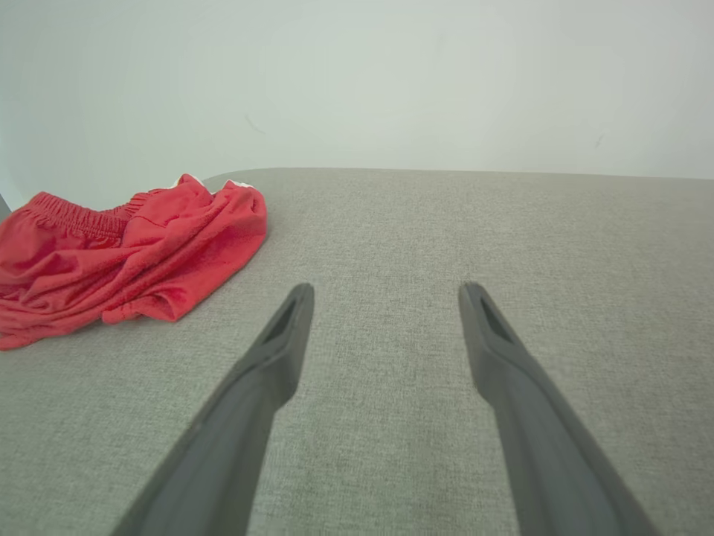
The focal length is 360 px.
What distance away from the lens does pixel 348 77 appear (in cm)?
58.2

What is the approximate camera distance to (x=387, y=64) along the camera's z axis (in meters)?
0.562

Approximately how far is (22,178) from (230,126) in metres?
0.511

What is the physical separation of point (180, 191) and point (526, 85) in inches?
20.06

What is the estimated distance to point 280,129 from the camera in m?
0.645

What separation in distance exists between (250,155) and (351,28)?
0.894 ft

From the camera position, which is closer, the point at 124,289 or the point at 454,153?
the point at 124,289

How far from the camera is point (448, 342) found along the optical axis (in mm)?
215

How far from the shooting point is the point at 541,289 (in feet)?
0.785

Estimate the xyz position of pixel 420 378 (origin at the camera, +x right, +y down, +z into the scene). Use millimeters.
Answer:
(36, 62, 199)

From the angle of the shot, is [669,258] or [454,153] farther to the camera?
[454,153]

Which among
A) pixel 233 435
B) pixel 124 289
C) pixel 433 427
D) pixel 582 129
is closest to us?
pixel 233 435

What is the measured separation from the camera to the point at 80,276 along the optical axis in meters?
0.237

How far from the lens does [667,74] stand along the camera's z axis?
1.618 feet

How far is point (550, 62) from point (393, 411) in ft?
1.862

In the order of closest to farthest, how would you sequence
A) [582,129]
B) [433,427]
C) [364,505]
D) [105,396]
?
[364,505], [433,427], [105,396], [582,129]

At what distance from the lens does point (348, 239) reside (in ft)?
1.026

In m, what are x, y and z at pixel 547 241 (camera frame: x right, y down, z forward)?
(0.153, -0.021, 0.282)

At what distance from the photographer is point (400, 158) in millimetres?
630

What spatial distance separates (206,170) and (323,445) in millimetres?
652

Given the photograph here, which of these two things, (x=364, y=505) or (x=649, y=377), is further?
(x=649, y=377)

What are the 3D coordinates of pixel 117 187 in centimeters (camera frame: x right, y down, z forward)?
(-48.8, -16.3, 76.6)

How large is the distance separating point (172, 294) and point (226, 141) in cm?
49.3
